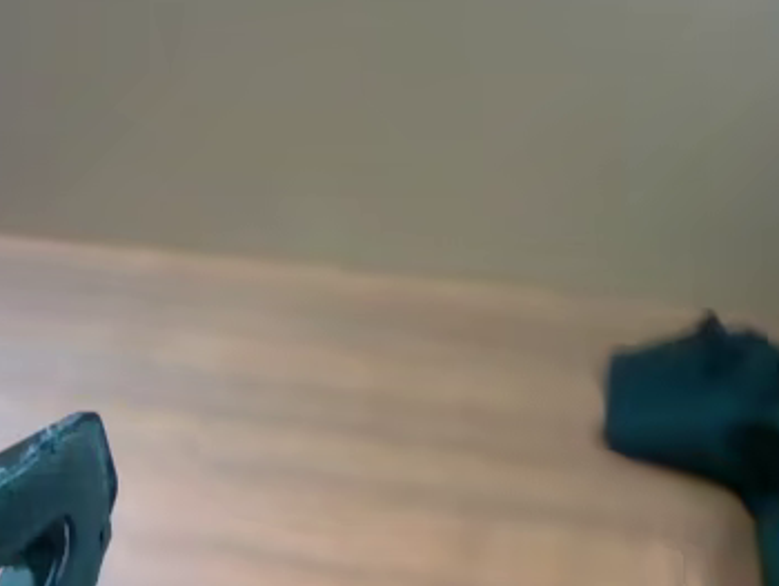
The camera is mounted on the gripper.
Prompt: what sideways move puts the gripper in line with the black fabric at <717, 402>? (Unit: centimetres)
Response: Best guess: 14.4 cm to the right.

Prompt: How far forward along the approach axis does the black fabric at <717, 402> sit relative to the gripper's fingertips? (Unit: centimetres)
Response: Looks like 27.0 cm.

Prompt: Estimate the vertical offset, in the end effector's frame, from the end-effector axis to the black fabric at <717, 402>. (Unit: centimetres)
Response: Shift 22.6 cm down.

